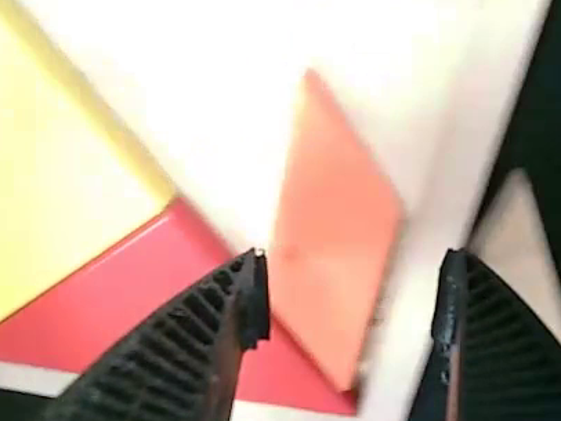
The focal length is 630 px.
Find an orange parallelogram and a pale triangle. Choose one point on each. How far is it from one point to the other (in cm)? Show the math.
Orange parallelogram: pixel (330, 231), depth ≈ 13.8 cm
Pale triangle: pixel (531, 246), depth ≈ 13.6 cm
Difference in the image plane ≈ 4.3 cm
Depth difference = 13.8 - 13.6 = 0.2 cm
Straight-line distance = sqrt(difference in the image plane^2 + depth difference^2) = sqrt(4.3^2 + 0.2^2) = 4.3 cm
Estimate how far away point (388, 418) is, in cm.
15.8
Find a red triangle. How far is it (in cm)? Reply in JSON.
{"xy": [137, 301], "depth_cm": 14.3}
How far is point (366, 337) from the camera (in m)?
0.148
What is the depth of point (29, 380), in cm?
15.8
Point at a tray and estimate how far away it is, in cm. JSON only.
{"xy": [506, 32], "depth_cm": 11.5}
